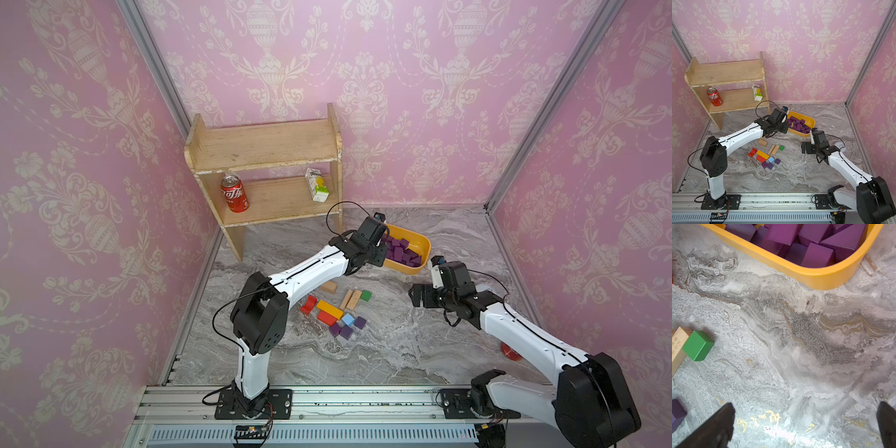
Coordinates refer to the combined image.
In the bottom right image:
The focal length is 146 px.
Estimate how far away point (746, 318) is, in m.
0.206
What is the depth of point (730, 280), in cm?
22.2
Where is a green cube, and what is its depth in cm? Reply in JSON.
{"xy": [697, 345], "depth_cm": 19.9}
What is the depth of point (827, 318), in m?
0.180
